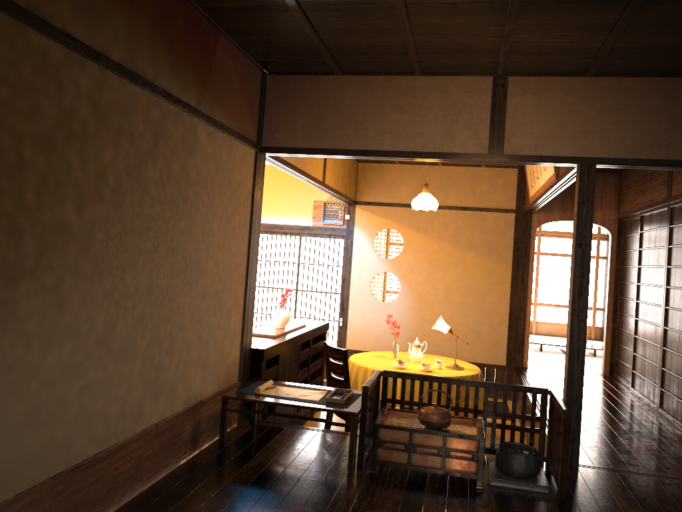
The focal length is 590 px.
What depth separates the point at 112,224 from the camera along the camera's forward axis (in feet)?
8.71

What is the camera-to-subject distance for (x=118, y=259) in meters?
2.72

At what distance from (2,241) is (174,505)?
1.59 meters

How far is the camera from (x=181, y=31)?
315 centimetres

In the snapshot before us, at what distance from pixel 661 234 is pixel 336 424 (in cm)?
412

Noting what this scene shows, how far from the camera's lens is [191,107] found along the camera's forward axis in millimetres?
3288

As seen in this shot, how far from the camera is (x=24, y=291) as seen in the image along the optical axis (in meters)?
2.15

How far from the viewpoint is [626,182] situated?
726cm

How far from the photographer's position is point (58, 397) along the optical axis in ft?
7.78

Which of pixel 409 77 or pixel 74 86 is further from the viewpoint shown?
pixel 409 77

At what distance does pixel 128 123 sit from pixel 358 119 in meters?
1.94

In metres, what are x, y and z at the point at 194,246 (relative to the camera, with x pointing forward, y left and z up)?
(3.47, 0.86, -0.04)

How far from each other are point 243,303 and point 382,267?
4022 millimetres

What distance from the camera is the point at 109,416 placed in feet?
8.94

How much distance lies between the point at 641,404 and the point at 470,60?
4154mm

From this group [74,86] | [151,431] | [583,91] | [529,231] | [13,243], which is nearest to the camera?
[13,243]

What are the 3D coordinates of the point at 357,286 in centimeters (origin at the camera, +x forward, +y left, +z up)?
(817, -23, -66)

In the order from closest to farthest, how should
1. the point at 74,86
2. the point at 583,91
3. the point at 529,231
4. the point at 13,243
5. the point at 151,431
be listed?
the point at 13,243, the point at 74,86, the point at 151,431, the point at 583,91, the point at 529,231

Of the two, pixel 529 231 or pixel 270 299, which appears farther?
pixel 270 299

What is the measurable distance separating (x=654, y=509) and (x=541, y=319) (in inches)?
507

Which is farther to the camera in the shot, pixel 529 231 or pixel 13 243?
pixel 529 231

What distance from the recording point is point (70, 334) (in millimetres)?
2418

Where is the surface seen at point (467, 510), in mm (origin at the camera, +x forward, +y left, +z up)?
(3078, -658, -1414)
